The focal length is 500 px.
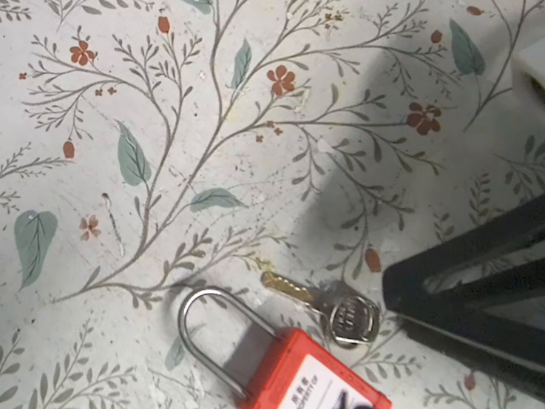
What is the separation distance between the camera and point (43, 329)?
0.204 metres

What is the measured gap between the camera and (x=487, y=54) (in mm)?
322

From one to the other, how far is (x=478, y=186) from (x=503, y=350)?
12.3cm

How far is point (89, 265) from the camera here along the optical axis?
217 millimetres

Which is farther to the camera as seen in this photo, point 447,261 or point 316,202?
point 316,202

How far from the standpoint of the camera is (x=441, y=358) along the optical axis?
26.7cm

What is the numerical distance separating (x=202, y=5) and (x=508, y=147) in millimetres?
173

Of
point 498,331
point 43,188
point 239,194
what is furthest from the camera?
point 239,194

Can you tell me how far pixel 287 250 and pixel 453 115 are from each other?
118 millimetres

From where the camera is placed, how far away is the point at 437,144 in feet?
0.970

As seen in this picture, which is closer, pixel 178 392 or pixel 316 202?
pixel 178 392

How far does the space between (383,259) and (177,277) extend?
0.099m

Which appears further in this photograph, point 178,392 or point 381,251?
point 381,251

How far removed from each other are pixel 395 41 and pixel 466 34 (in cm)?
4.2

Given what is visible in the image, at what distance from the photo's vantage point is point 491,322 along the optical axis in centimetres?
19.4

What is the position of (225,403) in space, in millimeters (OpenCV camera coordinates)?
(-23, 79, 227)

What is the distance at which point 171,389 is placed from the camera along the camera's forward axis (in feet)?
0.720

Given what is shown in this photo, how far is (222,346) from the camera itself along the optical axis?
0.232m

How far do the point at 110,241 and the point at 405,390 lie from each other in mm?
143

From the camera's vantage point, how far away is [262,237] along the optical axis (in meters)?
0.250

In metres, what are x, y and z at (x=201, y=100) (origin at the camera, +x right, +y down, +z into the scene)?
(-0.037, -0.050, 0.256)

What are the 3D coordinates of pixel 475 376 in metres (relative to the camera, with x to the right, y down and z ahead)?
(0.082, 0.069, 0.270)

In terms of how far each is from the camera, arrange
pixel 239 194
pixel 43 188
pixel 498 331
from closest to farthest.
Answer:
pixel 498 331, pixel 43 188, pixel 239 194
